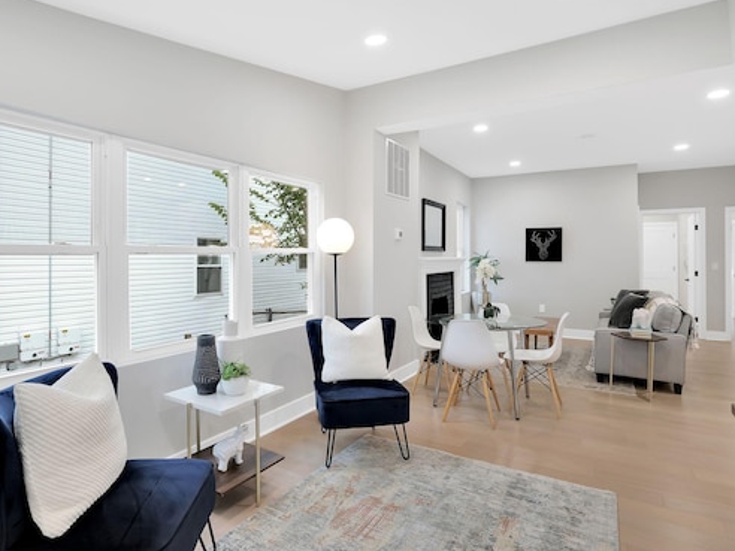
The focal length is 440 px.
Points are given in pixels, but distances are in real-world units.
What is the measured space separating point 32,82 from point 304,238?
2151 millimetres

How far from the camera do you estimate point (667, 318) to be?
14.6 ft

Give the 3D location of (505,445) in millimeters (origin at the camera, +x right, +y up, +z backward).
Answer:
(953, -1183, -3134)

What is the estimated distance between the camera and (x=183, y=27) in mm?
2501

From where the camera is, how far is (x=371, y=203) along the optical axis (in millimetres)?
3872

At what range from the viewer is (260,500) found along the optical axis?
7.77 feet

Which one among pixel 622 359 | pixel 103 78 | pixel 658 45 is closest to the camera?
pixel 103 78

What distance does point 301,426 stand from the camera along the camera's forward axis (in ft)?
11.2

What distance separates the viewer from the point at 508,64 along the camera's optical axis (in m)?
3.19

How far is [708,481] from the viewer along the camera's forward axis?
270 cm

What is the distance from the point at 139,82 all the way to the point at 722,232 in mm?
8002

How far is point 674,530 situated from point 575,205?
18.7 ft

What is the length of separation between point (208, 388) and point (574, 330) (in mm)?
6253

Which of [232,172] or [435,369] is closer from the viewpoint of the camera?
[232,172]

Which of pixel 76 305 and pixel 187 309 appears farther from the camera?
pixel 187 309

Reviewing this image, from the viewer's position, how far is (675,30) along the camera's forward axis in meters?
2.73

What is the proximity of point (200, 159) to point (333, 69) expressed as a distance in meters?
1.30

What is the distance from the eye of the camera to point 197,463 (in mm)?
1833

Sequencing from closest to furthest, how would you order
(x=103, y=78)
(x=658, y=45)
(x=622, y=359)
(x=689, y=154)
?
(x=103, y=78)
(x=658, y=45)
(x=622, y=359)
(x=689, y=154)

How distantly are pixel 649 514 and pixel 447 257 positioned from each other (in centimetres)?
416

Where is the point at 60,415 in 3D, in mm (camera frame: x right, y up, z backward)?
(-1037, -472, -1436)

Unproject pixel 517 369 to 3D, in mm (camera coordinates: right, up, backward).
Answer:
(1363, -857, -4103)

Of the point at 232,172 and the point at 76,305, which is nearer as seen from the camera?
the point at 76,305
